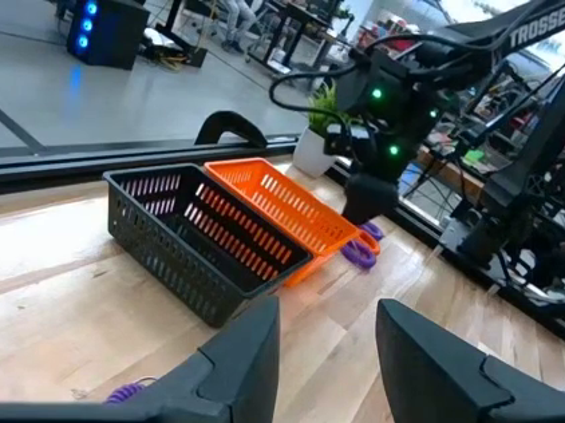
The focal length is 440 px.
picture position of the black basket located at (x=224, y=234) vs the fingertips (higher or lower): higher
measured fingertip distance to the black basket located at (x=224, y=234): 325 millimeters
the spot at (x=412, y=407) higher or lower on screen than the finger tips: lower
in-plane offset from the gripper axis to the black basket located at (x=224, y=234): left: 83 millimeters and down: 79 millimeters
